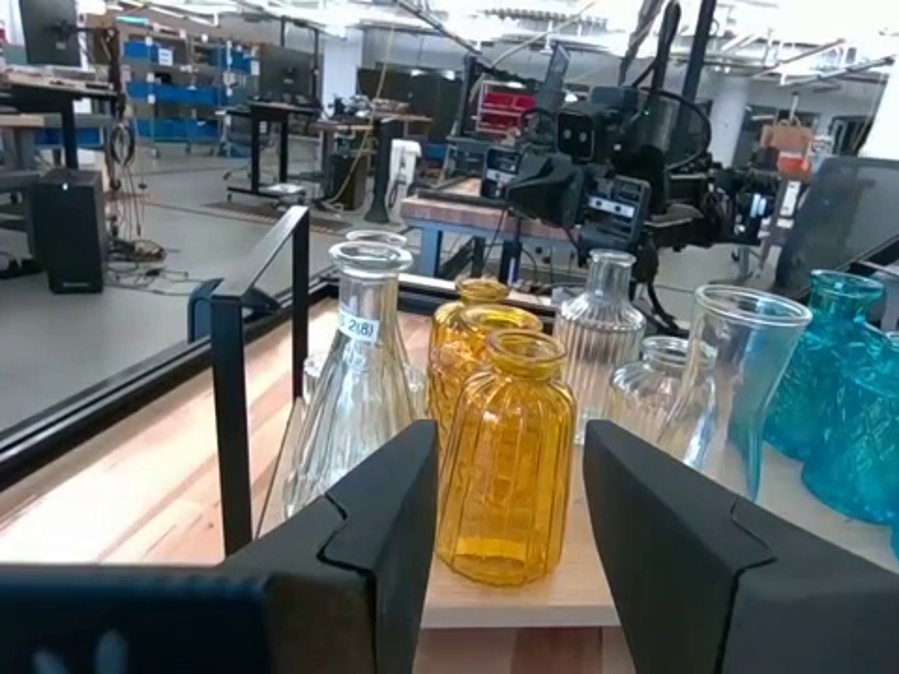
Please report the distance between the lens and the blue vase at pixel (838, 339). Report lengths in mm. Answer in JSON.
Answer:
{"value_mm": 400}
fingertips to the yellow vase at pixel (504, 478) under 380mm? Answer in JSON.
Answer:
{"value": true}
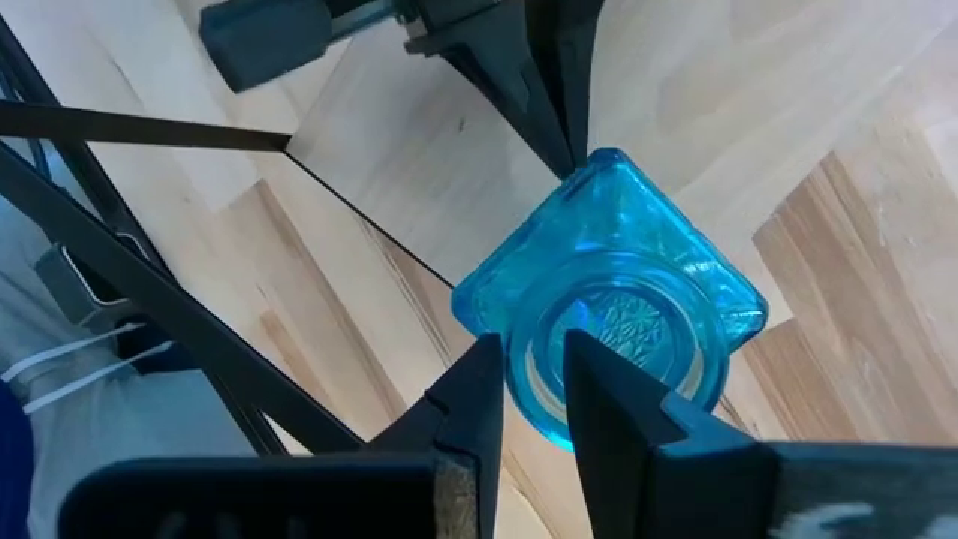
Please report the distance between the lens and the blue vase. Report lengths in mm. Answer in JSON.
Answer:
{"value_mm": 128}
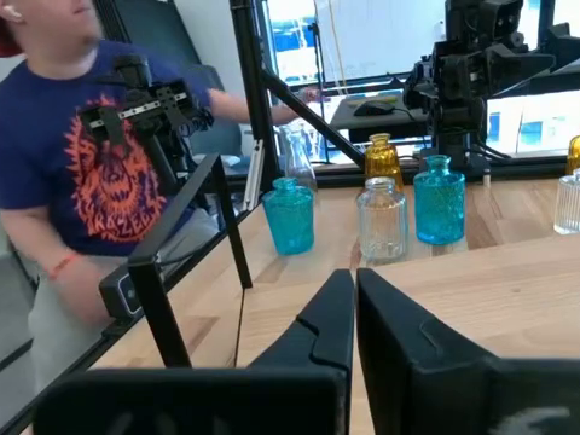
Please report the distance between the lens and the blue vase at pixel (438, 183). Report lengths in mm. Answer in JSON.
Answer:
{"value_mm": 489}
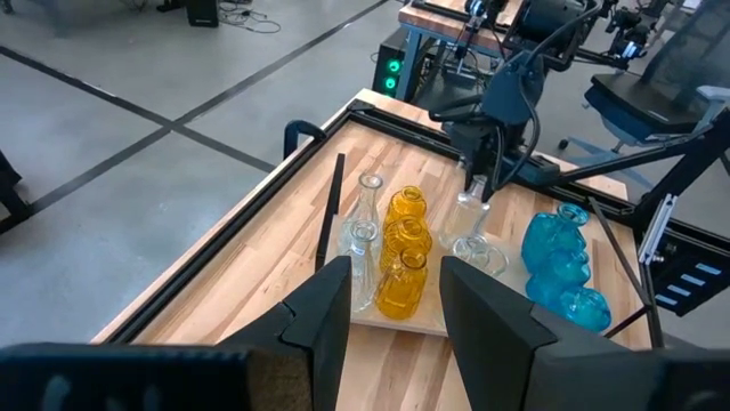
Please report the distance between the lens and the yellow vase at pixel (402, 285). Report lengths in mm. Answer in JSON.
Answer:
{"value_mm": 499}
